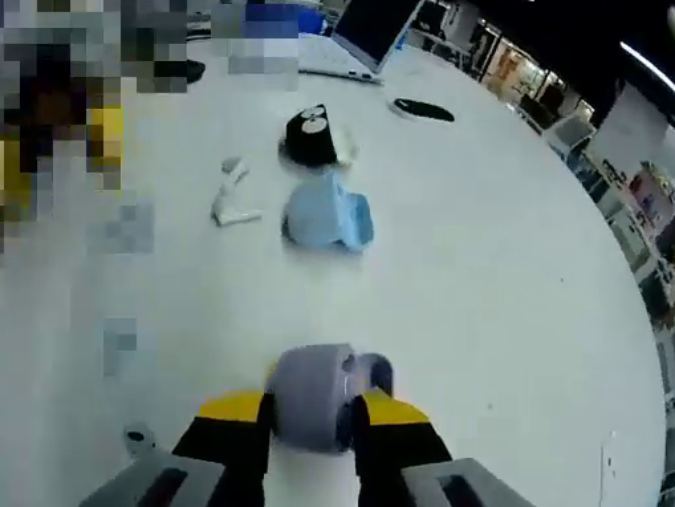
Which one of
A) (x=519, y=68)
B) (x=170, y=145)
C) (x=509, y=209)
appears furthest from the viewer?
(x=519, y=68)

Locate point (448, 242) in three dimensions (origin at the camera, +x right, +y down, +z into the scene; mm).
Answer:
(95, -10, 227)

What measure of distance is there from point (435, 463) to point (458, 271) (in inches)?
6.85

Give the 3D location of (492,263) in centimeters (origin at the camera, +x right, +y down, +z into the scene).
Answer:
(14.4, 0.8, 23.1)

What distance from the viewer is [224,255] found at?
16.2cm

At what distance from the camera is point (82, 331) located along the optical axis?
0.342ft

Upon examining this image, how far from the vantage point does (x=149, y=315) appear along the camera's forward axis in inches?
4.93

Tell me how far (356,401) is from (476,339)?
0.398 ft

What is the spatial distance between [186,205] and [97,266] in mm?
77

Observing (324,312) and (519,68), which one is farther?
(519,68)

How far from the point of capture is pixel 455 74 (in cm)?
84.8

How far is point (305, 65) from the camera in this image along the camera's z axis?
39.3 centimetres

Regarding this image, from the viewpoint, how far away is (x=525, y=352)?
18.4 cm

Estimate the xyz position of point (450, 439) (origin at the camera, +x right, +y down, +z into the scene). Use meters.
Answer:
(0.070, 0.110, 0.131)

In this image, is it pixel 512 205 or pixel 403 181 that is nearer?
pixel 403 181

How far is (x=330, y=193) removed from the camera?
0.578ft

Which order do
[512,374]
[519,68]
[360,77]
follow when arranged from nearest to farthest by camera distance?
1. [512,374]
2. [360,77]
3. [519,68]

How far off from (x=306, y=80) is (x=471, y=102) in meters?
0.479

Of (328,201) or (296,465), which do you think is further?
(328,201)

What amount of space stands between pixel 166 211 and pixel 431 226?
0.210 meters

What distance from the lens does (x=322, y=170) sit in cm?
23.6

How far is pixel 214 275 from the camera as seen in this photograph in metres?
0.152
